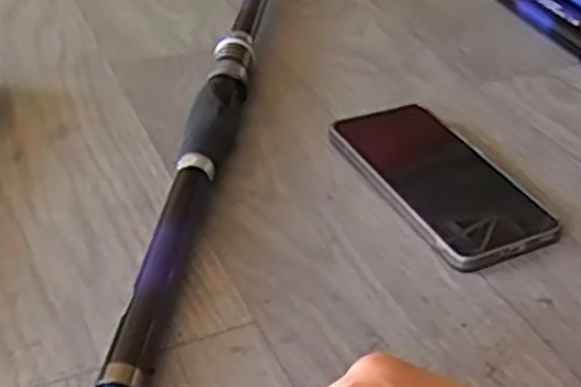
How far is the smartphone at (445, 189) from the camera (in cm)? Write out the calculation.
Opposite edges: (331, 126), (559, 237)
True size across the line of sight: about 15.9 cm
Apparent size = sqrt((559 - 331)^2 + (237 - 126)^2) = 254 px
Focal length: about 800 px
Depth = focal length * true size / apparent size = 800 * 15.9 / 254 = 50.1 cm
